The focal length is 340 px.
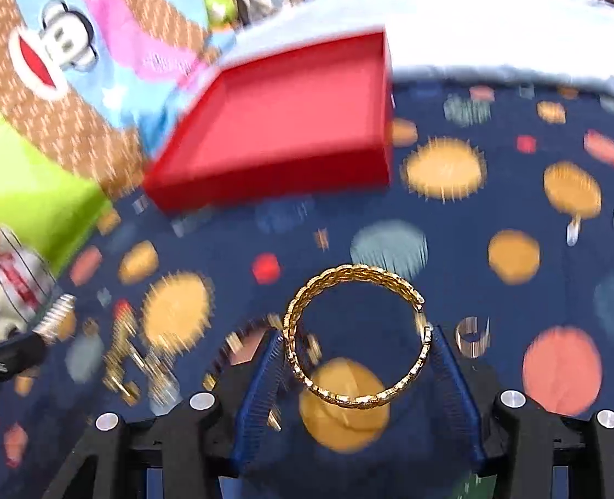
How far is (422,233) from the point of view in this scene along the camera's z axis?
21.7 centimetres

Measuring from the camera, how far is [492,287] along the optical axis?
0.174 meters

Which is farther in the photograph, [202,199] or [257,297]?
[202,199]

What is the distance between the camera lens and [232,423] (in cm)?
7.4

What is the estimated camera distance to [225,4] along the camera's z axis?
32.90 inches

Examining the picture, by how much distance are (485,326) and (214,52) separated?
783 millimetres

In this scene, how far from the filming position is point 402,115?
334mm

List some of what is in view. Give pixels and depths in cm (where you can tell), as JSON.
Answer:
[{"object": "small ring", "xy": [472, 335]}, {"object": "red tray", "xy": [279, 130], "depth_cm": 35.9}]

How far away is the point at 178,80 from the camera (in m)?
0.554

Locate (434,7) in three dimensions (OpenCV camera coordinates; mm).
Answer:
(276, -575, 608)

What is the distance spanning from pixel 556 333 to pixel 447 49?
15.93 inches

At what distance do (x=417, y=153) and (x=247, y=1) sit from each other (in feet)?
3.484

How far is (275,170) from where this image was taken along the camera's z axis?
26.1 centimetres

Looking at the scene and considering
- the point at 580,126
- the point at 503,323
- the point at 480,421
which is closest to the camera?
the point at 480,421

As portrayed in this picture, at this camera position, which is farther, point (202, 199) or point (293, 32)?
point (293, 32)

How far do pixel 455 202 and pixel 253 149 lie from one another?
0.722 feet

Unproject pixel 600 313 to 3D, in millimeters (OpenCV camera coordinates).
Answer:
(162, 37, 135)

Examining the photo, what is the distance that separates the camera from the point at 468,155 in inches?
10.15
